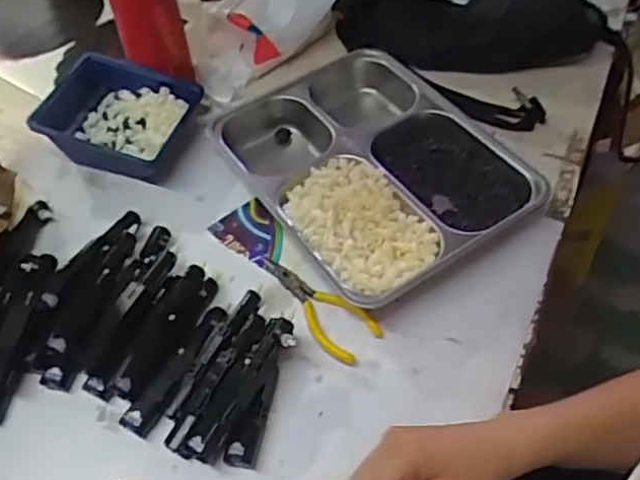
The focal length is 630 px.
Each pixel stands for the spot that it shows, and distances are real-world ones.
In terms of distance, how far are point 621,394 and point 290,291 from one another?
0.263 metres

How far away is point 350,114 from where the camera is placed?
687mm

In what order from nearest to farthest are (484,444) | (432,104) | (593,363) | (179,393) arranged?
(484,444)
(179,393)
(432,104)
(593,363)

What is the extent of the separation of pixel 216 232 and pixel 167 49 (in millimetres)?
190

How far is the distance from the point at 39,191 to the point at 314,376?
1.093 ft

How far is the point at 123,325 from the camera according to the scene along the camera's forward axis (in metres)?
0.524

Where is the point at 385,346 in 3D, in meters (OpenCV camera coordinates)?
(0.054, 0.086, 0.508)

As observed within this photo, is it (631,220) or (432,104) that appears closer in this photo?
(432,104)

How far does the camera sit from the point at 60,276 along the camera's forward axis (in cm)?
52.6

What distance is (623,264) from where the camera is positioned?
51.20 inches

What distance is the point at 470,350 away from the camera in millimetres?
500

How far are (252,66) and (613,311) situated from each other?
942mm

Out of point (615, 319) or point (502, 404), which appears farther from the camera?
point (615, 319)

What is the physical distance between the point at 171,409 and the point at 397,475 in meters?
0.185

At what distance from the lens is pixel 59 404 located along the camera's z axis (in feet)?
1.647

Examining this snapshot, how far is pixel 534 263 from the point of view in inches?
21.45

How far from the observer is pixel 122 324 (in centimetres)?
52.3

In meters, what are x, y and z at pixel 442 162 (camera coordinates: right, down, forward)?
(0.119, -0.075, 0.607)

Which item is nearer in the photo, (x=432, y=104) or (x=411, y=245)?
(x=411, y=245)

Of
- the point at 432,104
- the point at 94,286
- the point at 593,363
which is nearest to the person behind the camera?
the point at 94,286

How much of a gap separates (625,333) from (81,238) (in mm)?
1092

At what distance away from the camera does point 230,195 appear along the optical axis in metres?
0.610

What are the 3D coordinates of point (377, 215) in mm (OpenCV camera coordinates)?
(51, -21, 551)
